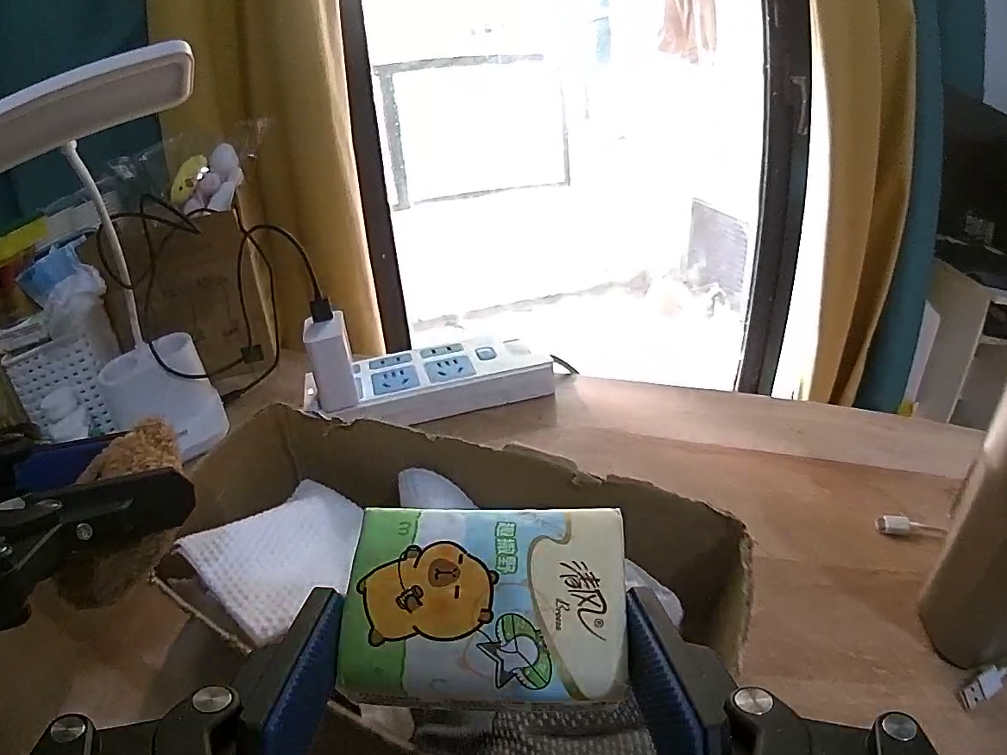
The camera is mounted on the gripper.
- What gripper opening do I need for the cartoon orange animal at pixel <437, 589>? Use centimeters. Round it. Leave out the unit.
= 3
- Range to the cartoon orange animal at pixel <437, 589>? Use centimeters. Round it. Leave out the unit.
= 11
